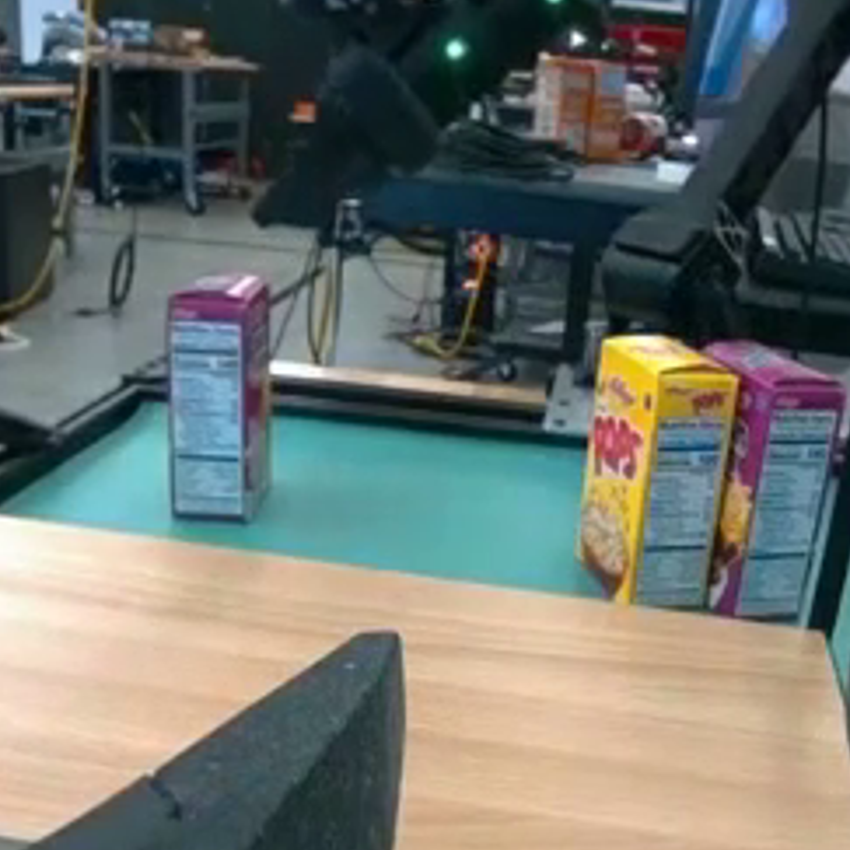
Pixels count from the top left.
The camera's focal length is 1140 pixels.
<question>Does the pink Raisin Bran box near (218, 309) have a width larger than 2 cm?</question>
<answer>Yes.</answer>
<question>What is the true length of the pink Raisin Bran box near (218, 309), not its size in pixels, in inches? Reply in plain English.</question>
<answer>From one end to the other, the pink Raisin Bran box near (218, 309) is roughly 4.9 in.</answer>
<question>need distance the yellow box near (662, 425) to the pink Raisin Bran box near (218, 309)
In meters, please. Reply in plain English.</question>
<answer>The pink Raisin Bran box near (218, 309) lies at a distance from the yellow box near (662, 425) of about 0.229 m.</answer>
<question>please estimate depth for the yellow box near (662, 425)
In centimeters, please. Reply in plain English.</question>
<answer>Seen from the camera, the yellow box near (662, 425) lies at a depth of 50.0 cm.</answer>
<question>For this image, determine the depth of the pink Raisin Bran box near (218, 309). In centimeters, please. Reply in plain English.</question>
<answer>The depth of the pink Raisin Bran box near (218, 309) is 56.0 cm.</answer>
